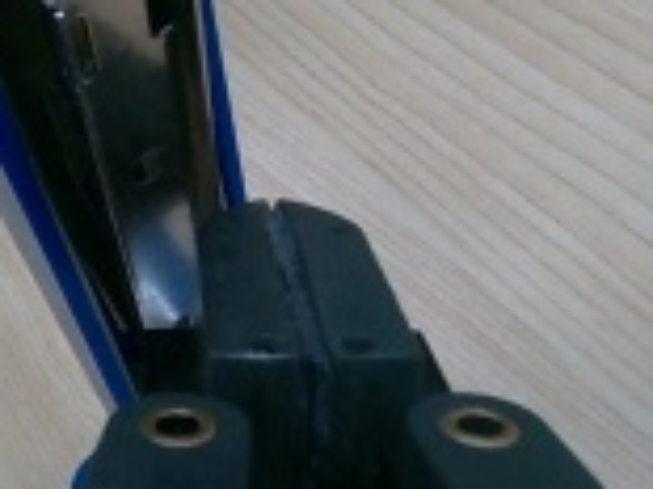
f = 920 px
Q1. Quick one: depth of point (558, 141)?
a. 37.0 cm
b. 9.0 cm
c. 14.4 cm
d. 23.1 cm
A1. d. 23.1 cm

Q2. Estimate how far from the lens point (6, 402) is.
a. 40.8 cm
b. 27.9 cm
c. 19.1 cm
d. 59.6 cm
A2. c. 19.1 cm

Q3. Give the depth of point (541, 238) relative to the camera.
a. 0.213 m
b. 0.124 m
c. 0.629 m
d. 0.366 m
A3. a. 0.213 m

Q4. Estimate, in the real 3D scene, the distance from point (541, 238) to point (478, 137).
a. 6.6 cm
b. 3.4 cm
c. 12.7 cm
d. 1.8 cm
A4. b. 3.4 cm

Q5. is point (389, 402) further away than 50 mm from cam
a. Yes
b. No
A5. a. Yes

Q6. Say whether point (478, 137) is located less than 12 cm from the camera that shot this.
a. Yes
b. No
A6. b. No

